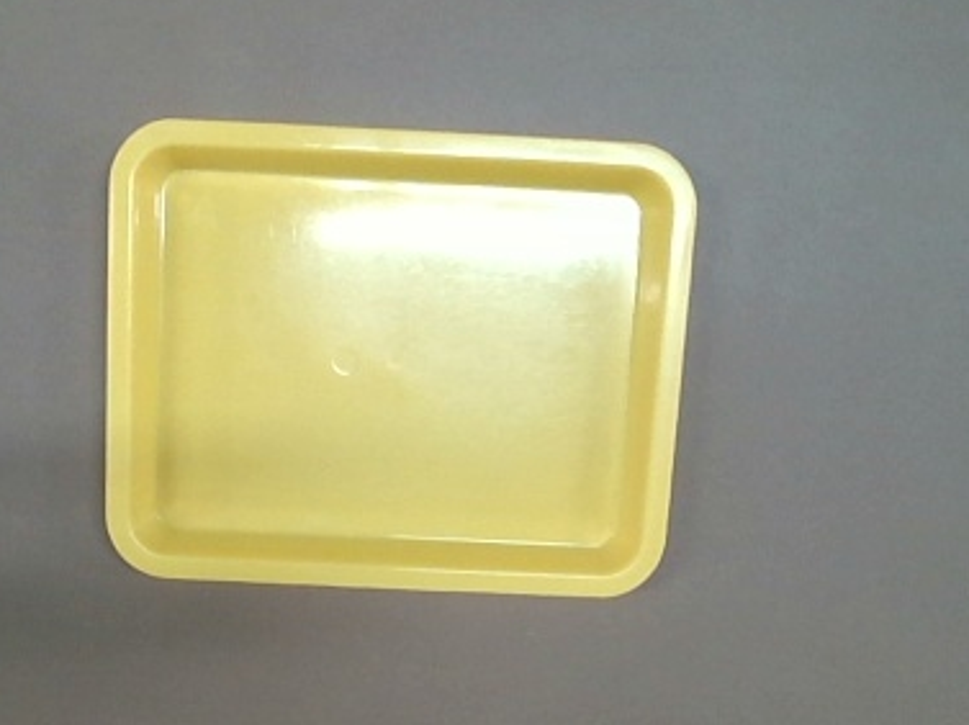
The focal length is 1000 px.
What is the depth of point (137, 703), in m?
0.632
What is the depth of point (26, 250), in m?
0.590
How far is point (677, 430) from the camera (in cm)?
60.4
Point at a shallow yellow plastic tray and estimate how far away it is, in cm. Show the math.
Pixel: (399, 343)
Opposite edges: (108, 345), (680, 373)
Span in the image = sqrt((680 - 108)^2 + (373 - 345)^2) = 573 px
Real span ≈ 33.4 cm
Depth = focal length * real span / span in the image = 1000 * 33.4 / 573 = 58.3 cm
